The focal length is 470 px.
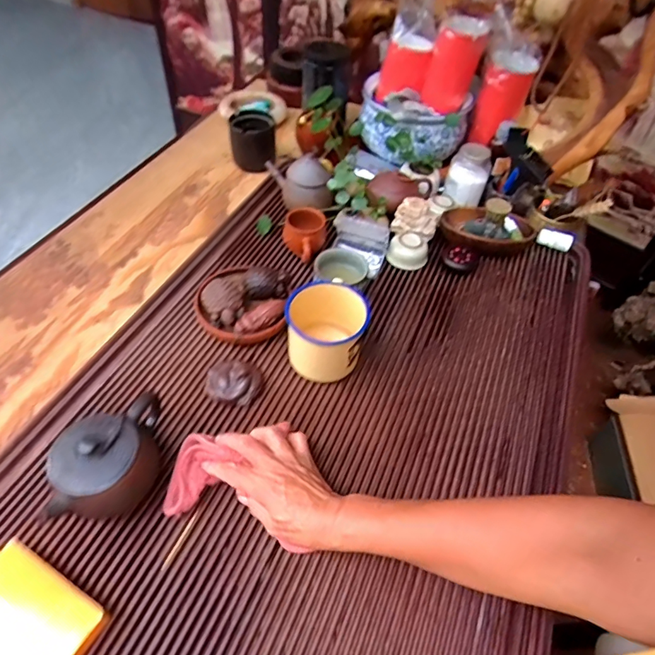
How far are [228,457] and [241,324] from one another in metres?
0.186

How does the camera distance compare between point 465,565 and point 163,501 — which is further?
point 163,501

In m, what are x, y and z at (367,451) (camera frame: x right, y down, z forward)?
(0.046, 0.141, 0.540)

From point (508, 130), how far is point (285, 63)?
57.5 cm

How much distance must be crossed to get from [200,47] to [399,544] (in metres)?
2.033

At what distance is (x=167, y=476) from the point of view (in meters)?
0.496

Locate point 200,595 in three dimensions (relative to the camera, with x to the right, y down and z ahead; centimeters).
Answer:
(-11.6, 24.7, 43.6)

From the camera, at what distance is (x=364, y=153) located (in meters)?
0.968

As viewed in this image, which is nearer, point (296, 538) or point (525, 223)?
point (296, 538)

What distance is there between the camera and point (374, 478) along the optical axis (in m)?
0.518

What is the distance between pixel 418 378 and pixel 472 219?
0.309 meters

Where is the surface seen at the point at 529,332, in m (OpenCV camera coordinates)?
(0.288, 0.007, 0.677)

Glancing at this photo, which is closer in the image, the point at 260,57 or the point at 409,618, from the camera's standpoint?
the point at 409,618

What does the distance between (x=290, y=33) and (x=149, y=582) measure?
177.8 centimetres

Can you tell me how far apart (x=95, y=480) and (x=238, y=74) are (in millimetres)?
1852

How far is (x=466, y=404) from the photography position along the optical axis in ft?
1.923

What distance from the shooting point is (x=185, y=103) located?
1.990 metres

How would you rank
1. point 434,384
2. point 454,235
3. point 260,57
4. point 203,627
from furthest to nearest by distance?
point 260,57 → point 454,235 → point 434,384 → point 203,627

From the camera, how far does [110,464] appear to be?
0.443 m

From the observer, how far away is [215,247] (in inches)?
29.22

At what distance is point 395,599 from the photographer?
44.7 cm

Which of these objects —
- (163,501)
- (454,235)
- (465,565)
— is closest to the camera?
(465,565)

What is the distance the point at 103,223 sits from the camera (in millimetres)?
832
